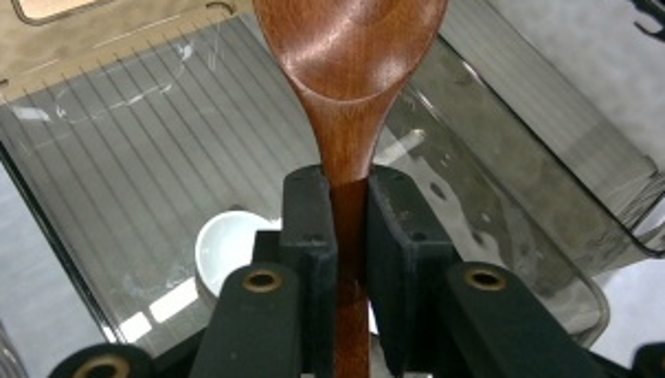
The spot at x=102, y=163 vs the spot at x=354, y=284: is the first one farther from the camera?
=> Yes.
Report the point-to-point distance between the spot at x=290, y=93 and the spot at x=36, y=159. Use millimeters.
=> 140 millimeters.
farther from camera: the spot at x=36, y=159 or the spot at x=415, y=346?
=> The spot at x=36, y=159.
